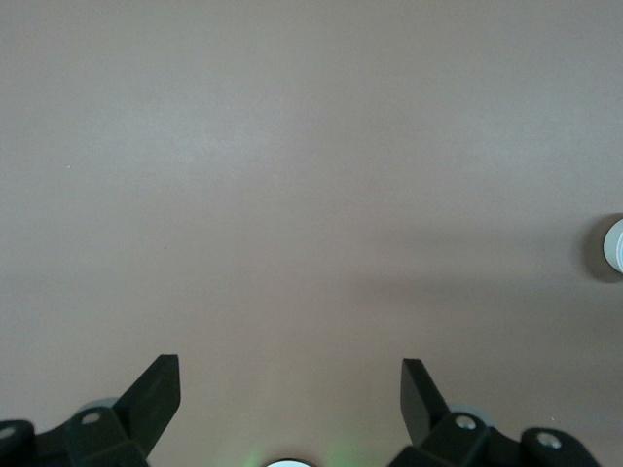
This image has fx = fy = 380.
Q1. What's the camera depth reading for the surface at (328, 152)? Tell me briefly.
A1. 61.8 cm, roughly.

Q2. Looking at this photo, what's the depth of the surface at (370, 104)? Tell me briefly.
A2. Looks like 60.6 cm.

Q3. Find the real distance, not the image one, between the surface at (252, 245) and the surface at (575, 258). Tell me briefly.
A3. approx 55.2 cm

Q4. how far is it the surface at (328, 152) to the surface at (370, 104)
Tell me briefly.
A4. Looks like 10.1 cm.

